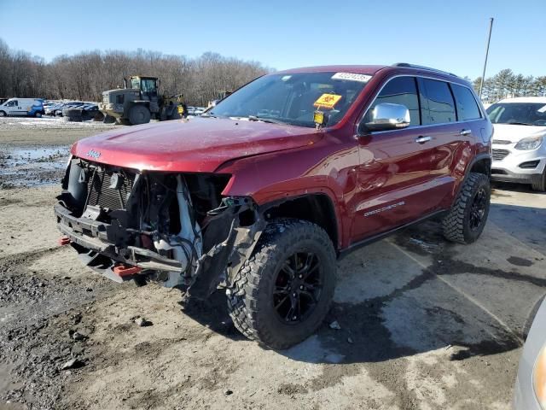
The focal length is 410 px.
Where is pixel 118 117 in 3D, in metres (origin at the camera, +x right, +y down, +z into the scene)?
(-9.50, -5.36, 25.17)

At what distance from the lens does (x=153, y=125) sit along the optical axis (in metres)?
3.41

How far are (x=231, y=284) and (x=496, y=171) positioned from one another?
7489mm

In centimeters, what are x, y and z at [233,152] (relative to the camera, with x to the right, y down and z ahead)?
(-24, -32, 250)

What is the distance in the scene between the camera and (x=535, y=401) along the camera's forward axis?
1.55 meters

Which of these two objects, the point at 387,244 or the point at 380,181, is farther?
the point at 387,244

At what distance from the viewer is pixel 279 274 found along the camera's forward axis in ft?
9.13

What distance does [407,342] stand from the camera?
9.83 ft

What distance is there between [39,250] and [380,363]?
3.72 meters

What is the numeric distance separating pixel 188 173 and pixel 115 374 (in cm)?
134

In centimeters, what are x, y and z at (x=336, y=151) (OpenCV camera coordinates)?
(46, -39, 297)

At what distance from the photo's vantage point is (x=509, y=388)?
8.34 feet

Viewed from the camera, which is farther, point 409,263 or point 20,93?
point 20,93

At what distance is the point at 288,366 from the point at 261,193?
1.17 meters

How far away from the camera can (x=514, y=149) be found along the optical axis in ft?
26.5

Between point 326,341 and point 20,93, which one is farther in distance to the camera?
point 20,93

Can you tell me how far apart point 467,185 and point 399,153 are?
5.71 feet

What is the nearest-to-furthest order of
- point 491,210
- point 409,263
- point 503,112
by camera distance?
point 409,263 → point 491,210 → point 503,112

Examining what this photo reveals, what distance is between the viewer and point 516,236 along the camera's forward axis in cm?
558

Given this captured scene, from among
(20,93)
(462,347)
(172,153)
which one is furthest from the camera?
(20,93)

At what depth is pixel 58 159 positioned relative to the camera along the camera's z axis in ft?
36.3

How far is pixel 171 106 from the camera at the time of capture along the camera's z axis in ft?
89.5

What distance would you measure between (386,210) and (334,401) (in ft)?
5.73
